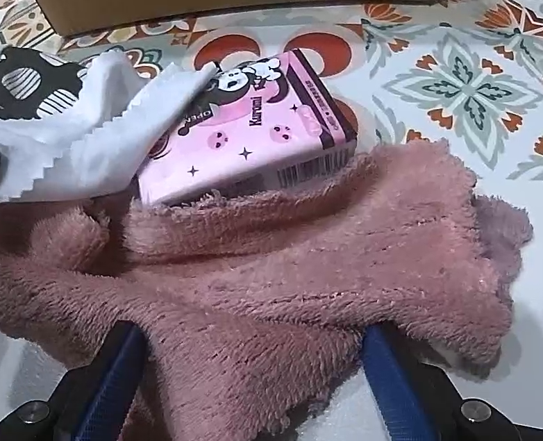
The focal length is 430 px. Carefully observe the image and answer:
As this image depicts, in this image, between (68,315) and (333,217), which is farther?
(333,217)

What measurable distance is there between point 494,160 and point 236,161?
0.101m

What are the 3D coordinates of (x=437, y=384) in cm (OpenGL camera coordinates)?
(3.7, -3.7, -8.6)

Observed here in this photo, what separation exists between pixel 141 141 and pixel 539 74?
0.185 meters

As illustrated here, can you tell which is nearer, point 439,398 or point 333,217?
point 439,398

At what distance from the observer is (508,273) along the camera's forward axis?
0.124m

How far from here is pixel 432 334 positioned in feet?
0.353

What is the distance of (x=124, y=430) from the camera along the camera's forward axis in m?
0.109

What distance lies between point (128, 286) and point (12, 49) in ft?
0.412

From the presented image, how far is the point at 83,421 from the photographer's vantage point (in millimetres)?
71

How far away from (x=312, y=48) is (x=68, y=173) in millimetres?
131

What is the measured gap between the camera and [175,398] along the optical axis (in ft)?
0.345

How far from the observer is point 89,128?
0.135 m

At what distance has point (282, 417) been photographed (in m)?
0.104

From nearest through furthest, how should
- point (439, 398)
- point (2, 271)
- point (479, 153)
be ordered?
point (439, 398) < point (2, 271) < point (479, 153)

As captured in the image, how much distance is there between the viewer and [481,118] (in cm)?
16.2

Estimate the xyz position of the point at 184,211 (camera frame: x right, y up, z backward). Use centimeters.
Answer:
(-2.6, 0.3, -12.6)

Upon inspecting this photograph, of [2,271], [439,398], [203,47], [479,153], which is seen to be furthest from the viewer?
[203,47]

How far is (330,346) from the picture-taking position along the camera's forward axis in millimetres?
110

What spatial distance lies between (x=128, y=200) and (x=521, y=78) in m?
0.182

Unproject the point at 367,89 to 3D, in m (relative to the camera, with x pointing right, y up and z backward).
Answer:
(0.042, 0.057, -0.177)

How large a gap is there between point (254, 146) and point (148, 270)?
5.1cm
